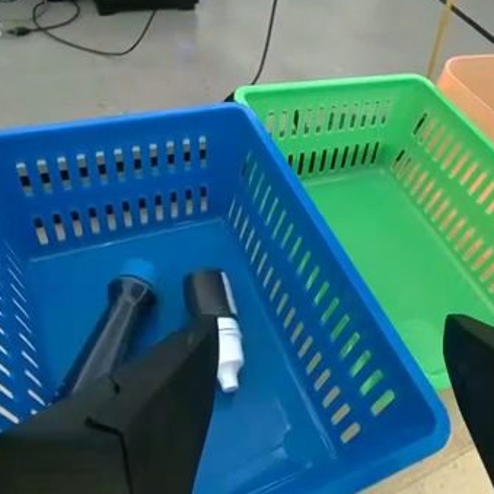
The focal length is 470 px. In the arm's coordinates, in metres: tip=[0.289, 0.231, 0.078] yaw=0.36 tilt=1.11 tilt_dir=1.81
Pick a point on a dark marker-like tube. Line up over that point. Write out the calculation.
Dark marker-like tube: pixel (110, 340)
Going straight down, the gripper lands at: (263, 451)
Gap right in the image ~ -0.058 m
Gap up in the image ~ 0.027 m
Image right, in the arm's axes = (cos(yaw), sin(yaw)) = (cos(0.36), sin(0.36)) = (0.936, 0.352)
Image up, in the arm's axes = (-sin(yaw), cos(yaw)) = (-0.352, 0.936)
Move = gap right * image right + gap up * image up = -0.058 * (0.936, 0.352) + 0.027 * (-0.352, 0.936) = (-0.064, 0.005) m
New position = tip + move = (0.289, 0.231) + (-0.064, 0.005) = (0.225, 0.236) m
Length of the move = sqrt((-0.064)**2 + 0.005**2) = 0.064 m
Lined up to begin with (within 0.02 m)? 0.064 >= 0.02, so no
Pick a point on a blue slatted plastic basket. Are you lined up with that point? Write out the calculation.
Blue slatted plastic basket: pixel (110, 200)
Going straight down, the gripper lands at: (263, 451)
Gap right in the image ~ -0.073 m
Gap up in the image ~ 0.087 m
Image right, in the arm's axes = (cos(yaw), sin(yaw)) = (cos(0.36), sin(0.36)) = (0.936, 0.352)
Image up, in the arm's axes = (-sin(yaw), cos(yaw)) = (-0.352, 0.936)
Move = gap right * image right + gap up * image up = -0.073 * (0.936, 0.352) + 0.087 * (-0.352, 0.936) = (-0.099, 0.056) m
New position = tip + move = (0.289, 0.231) + (-0.099, 0.056) = (0.190, 0.287) m
Length of the move = sqrt((-0.099)**2 + 0.056**2) = 0.114 m
Lined up (within 0.02 m)? 0.114 >= 0.02, so no
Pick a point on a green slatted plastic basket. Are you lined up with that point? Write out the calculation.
Green slatted plastic basket: pixel (443, 200)
Going straight down, the gripper lands at: (263, 451)
Gap right in the image ~ 0.087 m
Gap up in the image ~ 0.129 m
Image right, in the arm's axes = (cos(yaw), sin(yaw)) = (cos(0.36), sin(0.36)) = (0.936, 0.352)
Image up, in the arm's axes = (-sin(yaw), cos(yaw)) = (-0.352, 0.936)
Move = gap right * image right + gap up * image up = 0.087 * (0.936, 0.352) + 0.129 * (-0.352, 0.936) = (0.036, 0.151) m
New position = tip + move = (0.289, 0.231) + (0.036, 0.151) = (0.325, 0.382) m
Length of the move = sqrt(0.036**2 + 0.151**2) = 0.155 m
Lined up (within 0.02 m)? 0.155 >= 0.02, so no
